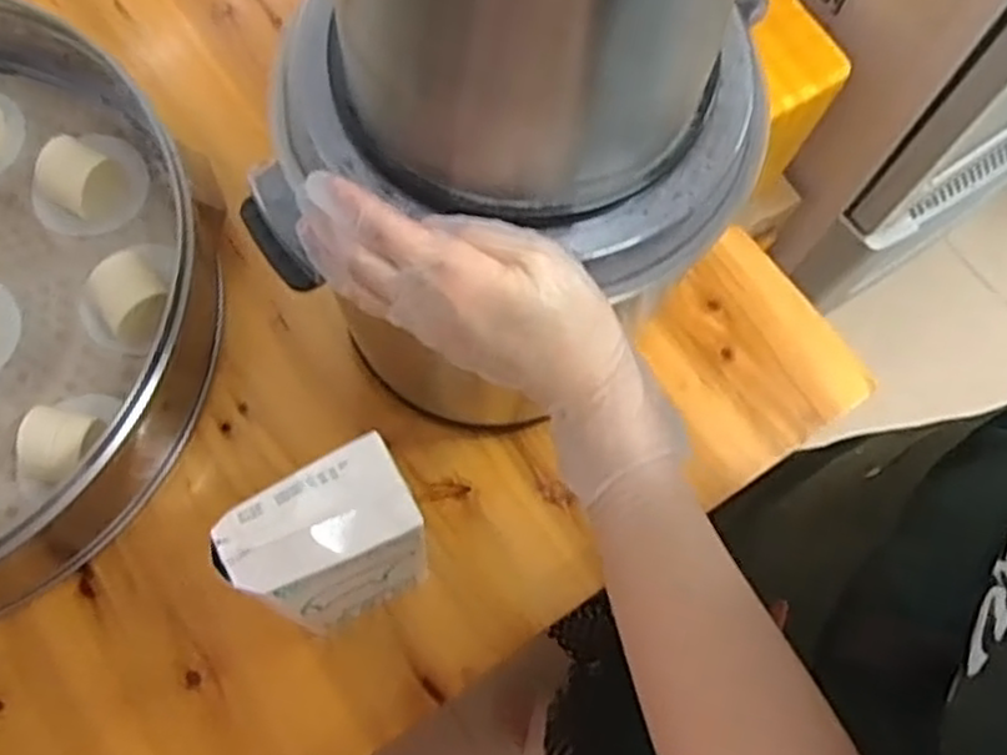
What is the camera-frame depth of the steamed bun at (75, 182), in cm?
70.1
